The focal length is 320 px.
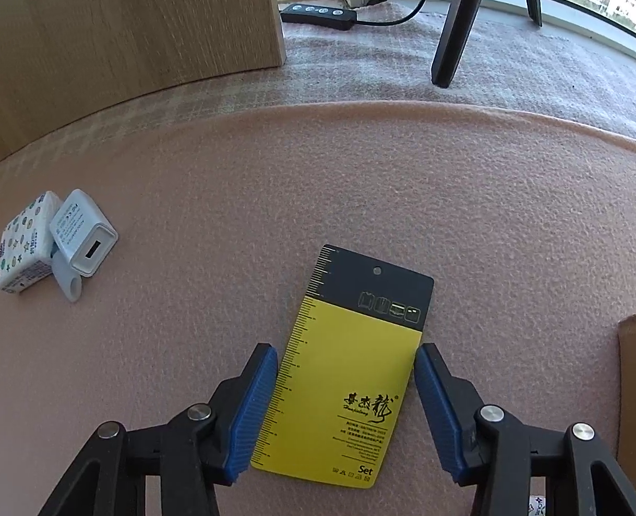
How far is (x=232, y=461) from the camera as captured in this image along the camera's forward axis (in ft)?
0.215

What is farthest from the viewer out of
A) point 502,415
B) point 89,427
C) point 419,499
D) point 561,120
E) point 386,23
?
point 386,23

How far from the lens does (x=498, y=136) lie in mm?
159

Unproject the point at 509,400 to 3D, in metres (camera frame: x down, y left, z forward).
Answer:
(0.062, -0.082, 0.112)

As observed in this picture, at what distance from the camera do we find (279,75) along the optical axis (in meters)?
0.203

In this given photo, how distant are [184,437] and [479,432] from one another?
0.248 ft

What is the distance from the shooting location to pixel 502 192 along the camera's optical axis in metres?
0.147

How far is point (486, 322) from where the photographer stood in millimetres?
126

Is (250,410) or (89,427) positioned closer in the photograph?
(250,410)

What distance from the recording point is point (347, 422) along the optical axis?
11.3 centimetres

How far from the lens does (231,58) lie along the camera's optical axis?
199mm

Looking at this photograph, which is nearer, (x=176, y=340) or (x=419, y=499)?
(x=419, y=499)

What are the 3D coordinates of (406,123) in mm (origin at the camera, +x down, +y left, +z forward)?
(-78, -50, 170)

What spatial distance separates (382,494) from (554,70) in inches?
12.71

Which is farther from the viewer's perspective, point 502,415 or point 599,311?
point 599,311

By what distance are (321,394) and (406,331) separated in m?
0.042

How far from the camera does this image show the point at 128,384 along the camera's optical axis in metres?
0.139

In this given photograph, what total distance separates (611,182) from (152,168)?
0.301 metres

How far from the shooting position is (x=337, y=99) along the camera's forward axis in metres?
0.186

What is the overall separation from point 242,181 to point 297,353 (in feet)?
0.320

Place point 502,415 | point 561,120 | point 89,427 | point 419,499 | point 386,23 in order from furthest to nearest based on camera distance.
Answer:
point 386,23 → point 561,120 → point 89,427 → point 419,499 → point 502,415

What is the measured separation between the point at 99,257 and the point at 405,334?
0.579 feet

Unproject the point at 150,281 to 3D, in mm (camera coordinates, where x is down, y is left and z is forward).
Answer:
(12, 91, 157)
